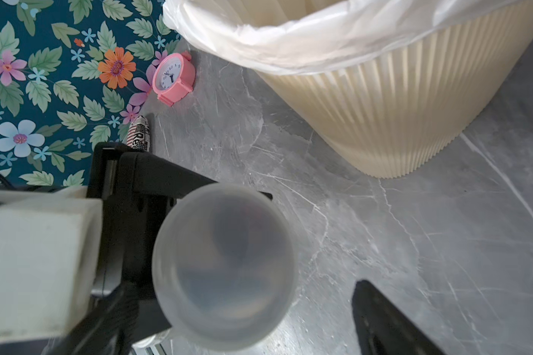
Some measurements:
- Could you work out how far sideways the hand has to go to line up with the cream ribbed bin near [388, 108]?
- It's 3.6 inches right.
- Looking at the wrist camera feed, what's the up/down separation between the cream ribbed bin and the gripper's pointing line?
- Shift 1.5 inches up to line up.
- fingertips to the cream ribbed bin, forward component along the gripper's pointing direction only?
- Roughly 3.5 inches.
